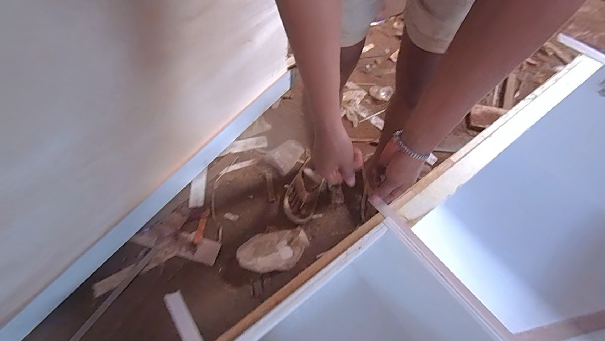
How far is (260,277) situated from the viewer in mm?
829

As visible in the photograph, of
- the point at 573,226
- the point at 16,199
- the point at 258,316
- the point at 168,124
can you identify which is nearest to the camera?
the point at 258,316

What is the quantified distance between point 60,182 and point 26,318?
44.0cm

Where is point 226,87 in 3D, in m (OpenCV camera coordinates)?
(-0.241, -0.263, 0.829)

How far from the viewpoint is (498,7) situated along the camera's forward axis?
0.927 feet

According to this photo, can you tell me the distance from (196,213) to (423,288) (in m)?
0.805

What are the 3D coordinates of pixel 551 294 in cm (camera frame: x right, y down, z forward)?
(84.7, 42.2, 89.3)

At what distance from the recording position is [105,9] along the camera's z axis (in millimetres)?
469

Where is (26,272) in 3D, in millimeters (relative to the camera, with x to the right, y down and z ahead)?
(-647, 238, 614)

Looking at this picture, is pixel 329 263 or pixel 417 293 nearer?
pixel 329 263

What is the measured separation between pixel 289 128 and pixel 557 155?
4.461 ft

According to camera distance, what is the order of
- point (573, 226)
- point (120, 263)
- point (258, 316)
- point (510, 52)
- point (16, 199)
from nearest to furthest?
1. point (510, 52)
2. point (258, 316)
3. point (16, 199)
4. point (120, 263)
5. point (573, 226)

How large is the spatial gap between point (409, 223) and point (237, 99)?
69.8 centimetres

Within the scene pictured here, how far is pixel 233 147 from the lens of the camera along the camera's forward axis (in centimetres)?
104.0

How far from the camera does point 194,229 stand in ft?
2.919

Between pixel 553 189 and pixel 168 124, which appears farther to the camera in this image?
pixel 553 189

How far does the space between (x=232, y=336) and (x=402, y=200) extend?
0.383 meters

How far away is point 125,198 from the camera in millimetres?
744

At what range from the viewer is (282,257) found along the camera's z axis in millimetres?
832

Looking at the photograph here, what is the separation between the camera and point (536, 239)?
1.088 m

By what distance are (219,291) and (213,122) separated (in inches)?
21.20

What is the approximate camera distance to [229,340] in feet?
1.313

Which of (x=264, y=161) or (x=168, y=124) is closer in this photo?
(x=168, y=124)
